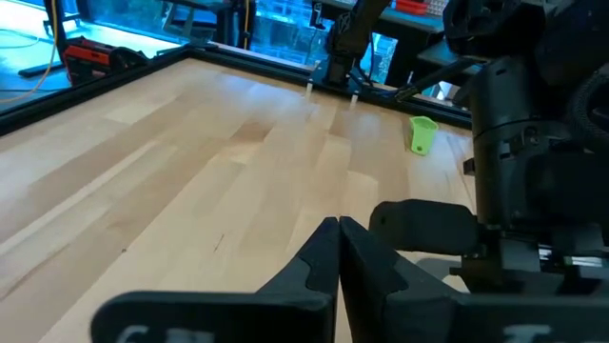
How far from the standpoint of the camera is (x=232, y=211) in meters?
0.359

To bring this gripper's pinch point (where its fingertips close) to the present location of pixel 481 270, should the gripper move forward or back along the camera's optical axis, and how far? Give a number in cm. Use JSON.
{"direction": "forward", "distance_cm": 7.2}

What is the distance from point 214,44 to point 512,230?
836mm

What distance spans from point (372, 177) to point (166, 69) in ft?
1.691

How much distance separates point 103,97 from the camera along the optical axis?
0.516 m

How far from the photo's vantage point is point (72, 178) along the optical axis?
1.148 feet

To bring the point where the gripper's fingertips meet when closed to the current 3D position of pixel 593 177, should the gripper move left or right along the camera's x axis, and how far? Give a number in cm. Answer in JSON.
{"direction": "right", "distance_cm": 13.5}

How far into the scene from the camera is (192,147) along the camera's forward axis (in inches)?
17.67

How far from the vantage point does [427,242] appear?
0.560 feet

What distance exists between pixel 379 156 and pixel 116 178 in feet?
1.292

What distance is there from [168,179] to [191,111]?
0.647 ft

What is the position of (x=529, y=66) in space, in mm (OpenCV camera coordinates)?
(138, -67, 189)

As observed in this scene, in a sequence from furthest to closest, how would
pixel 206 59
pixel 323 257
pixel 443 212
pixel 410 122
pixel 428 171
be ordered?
pixel 206 59
pixel 410 122
pixel 428 171
pixel 443 212
pixel 323 257

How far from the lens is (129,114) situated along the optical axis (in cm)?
48.8

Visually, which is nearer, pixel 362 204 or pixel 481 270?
pixel 481 270

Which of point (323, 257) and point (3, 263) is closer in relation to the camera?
point (323, 257)

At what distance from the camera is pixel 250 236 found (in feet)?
1.093

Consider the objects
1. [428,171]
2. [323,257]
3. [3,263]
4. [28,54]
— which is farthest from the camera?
[28,54]

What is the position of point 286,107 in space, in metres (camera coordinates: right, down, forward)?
(-0.041, -0.139, 0.633)

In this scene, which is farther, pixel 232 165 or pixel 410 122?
pixel 410 122

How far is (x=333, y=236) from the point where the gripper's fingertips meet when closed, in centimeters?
2.2

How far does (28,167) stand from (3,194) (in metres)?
0.049

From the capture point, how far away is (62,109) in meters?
0.455

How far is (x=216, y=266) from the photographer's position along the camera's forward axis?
29.5 cm

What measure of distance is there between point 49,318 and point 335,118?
0.524m

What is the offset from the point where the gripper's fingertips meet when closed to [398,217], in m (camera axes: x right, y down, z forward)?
(0.044, 0.006, 0.073)

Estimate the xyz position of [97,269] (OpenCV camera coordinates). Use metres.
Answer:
(-0.184, 0.083, 0.267)
